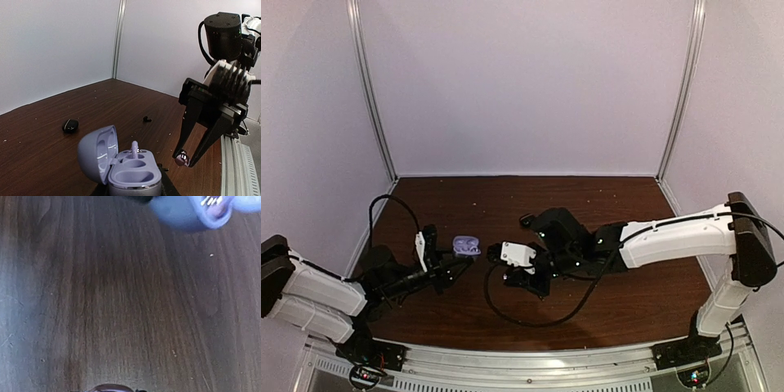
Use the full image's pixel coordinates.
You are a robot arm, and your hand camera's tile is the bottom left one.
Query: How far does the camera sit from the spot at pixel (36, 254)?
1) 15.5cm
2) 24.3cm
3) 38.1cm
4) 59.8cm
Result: 2) 24.3cm
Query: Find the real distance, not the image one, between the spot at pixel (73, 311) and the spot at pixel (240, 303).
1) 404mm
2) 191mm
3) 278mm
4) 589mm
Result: 2) 191mm
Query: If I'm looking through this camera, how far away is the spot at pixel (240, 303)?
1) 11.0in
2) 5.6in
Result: 1) 11.0in
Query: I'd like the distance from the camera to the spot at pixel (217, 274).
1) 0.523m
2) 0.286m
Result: 2) 0.286m
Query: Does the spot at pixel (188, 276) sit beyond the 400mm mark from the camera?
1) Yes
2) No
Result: 2) No
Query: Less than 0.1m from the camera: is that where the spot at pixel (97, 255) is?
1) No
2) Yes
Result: 1) No
